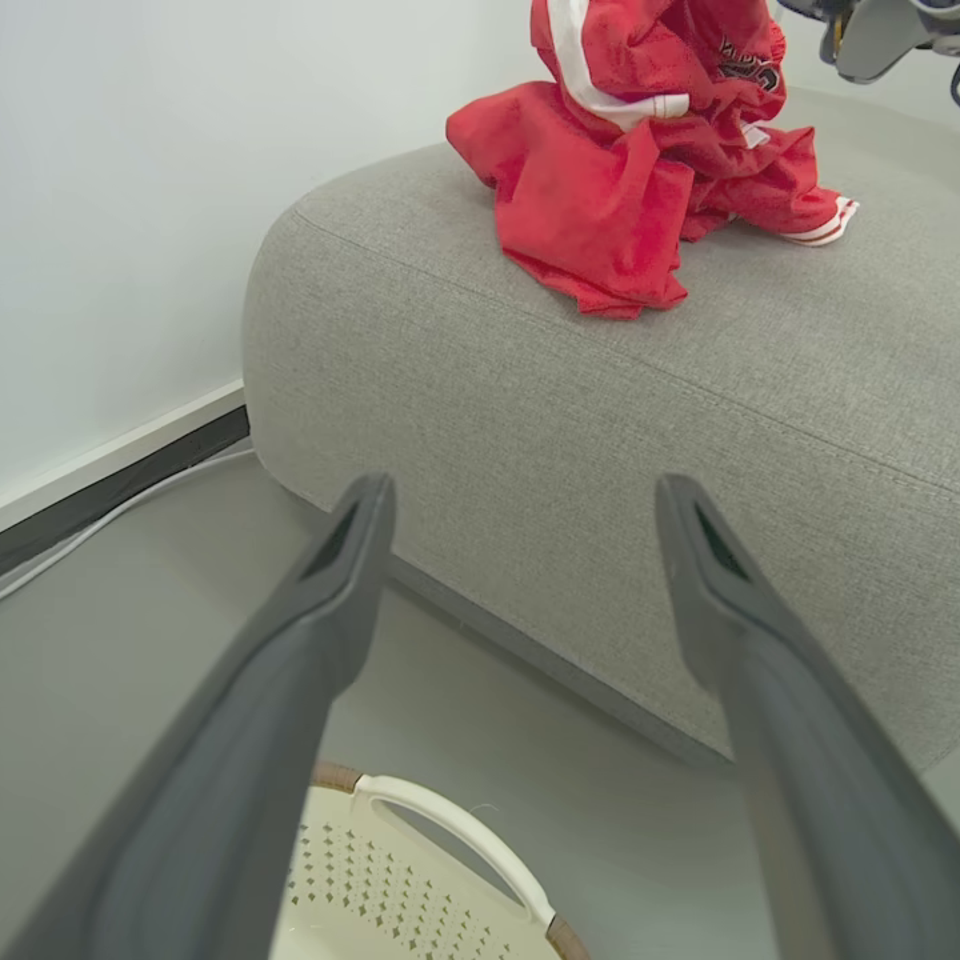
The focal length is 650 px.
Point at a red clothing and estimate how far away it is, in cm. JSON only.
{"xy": [610, 199], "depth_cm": 31.3}
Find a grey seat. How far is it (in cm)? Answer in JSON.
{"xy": [718, 440], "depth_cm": 31.2}
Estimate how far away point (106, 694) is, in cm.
44.7
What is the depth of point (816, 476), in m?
0.296
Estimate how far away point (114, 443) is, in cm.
55.5
